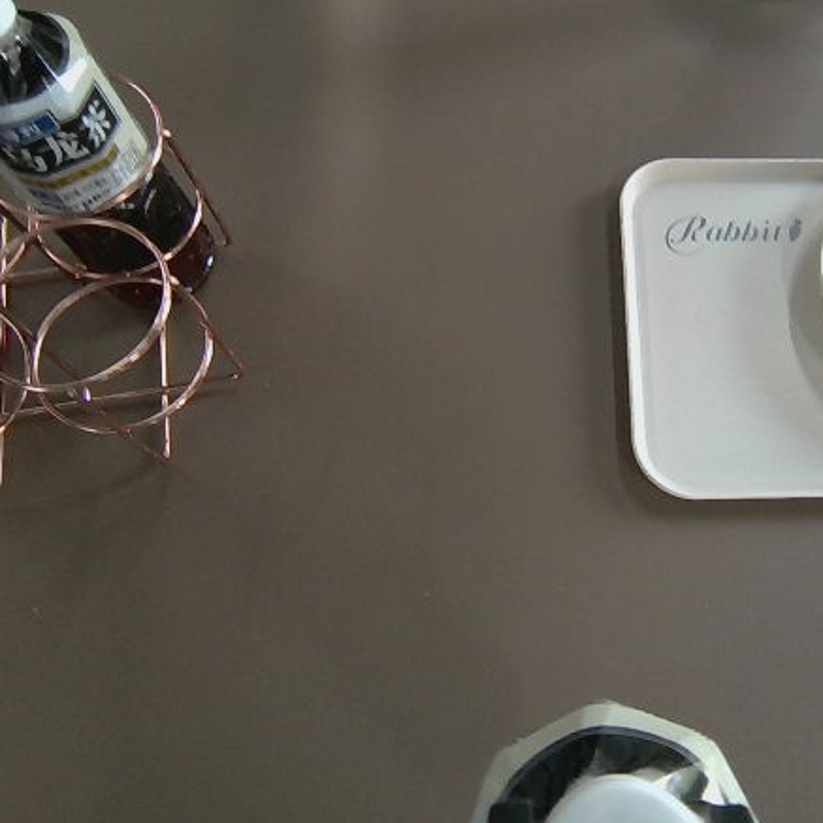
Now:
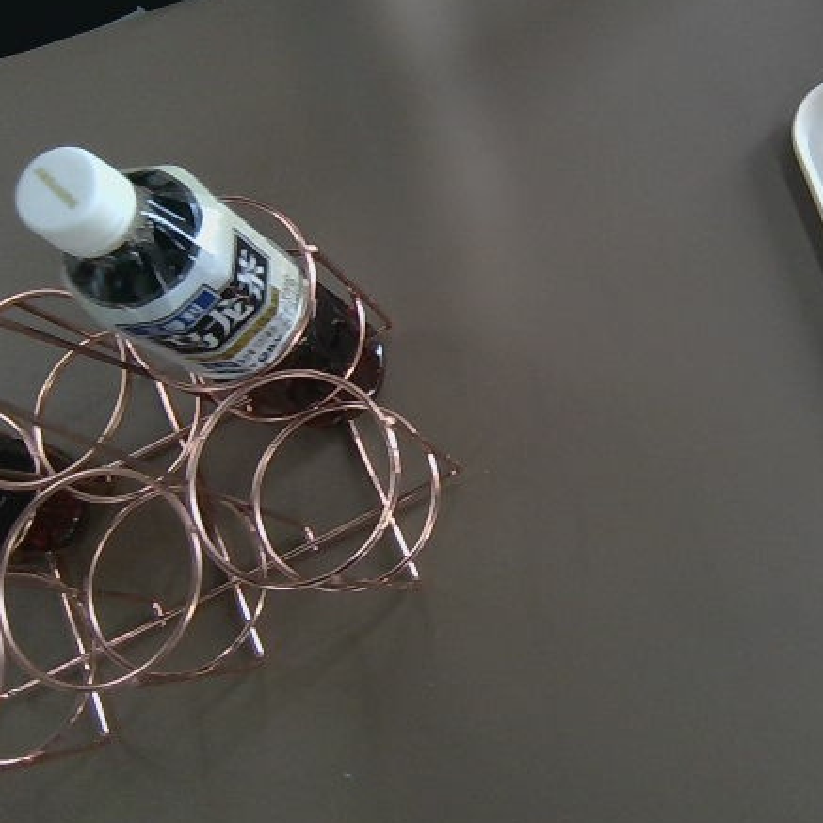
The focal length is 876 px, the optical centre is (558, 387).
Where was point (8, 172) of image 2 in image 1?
out of view
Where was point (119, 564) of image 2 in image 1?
out of view
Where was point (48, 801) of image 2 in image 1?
out of view
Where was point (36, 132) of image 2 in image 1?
out of view
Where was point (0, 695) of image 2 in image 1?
out of view
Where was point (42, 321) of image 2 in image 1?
out of view
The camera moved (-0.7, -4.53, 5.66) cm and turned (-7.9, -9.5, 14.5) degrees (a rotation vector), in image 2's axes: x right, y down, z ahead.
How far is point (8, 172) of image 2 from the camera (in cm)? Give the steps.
Same point in image 1: out of view, so can't triangulate
Estimated depth ~ 52.9 cm
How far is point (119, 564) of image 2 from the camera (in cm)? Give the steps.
Same point in image 1: out of view, so can't triangulate
Estimated depth ~ 45.9 cm
